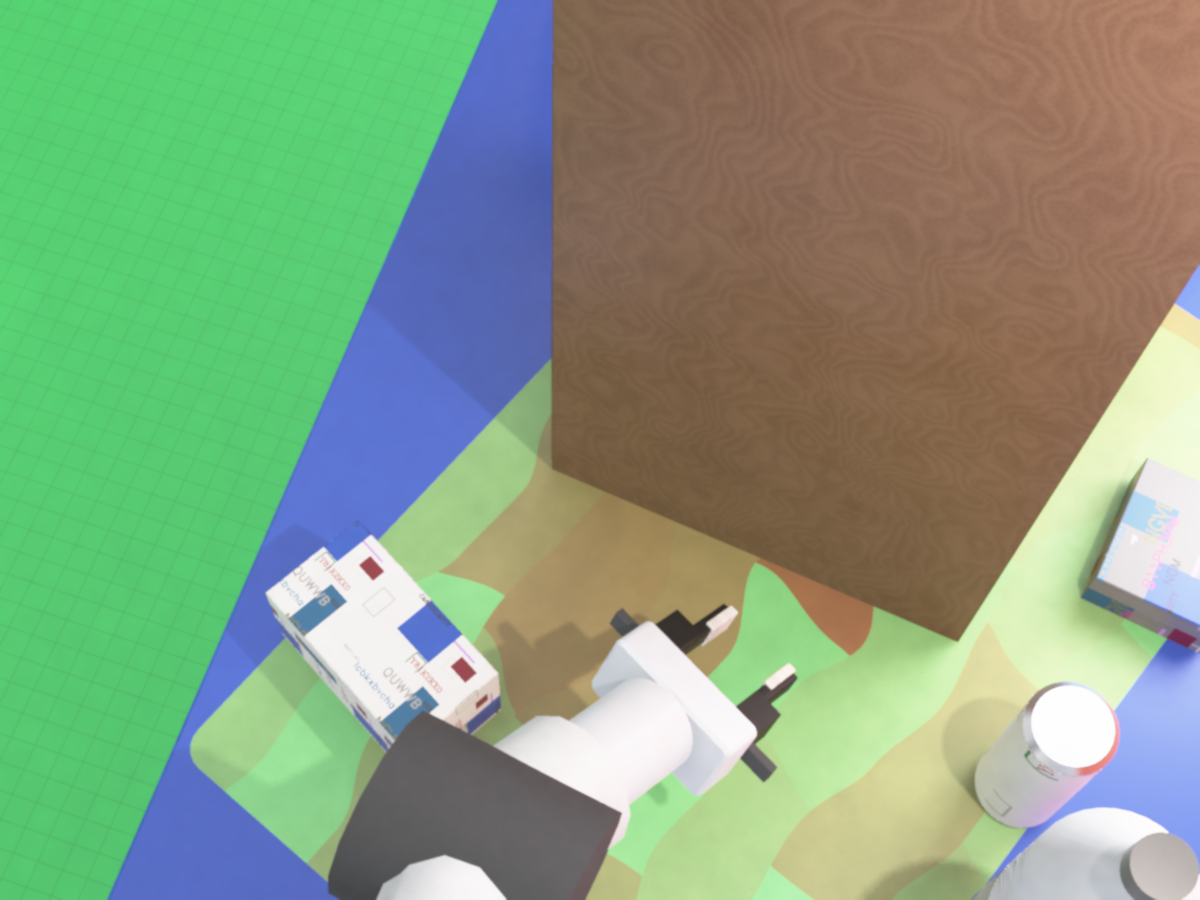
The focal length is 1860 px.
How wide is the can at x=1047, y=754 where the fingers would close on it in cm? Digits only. 5.1
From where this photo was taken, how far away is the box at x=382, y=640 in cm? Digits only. 108.1
